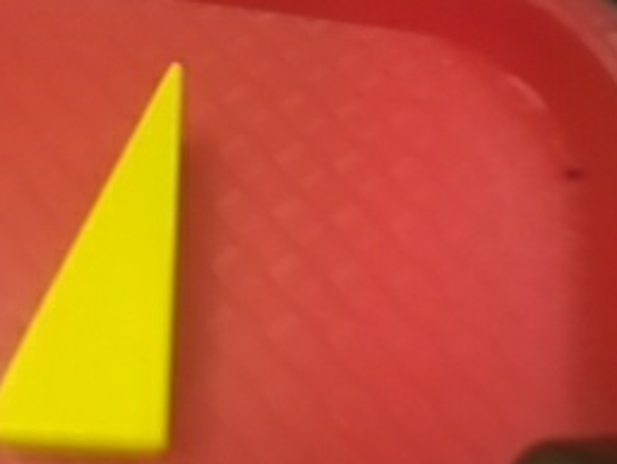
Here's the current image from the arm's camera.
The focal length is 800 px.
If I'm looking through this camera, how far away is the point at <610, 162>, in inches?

6.6

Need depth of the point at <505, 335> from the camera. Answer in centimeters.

15.8

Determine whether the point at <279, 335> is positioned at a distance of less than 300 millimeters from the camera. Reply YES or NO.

YES

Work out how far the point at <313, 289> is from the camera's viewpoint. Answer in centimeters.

15.3

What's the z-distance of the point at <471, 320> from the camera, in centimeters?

15.7

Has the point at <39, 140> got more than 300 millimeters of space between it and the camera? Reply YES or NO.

NO

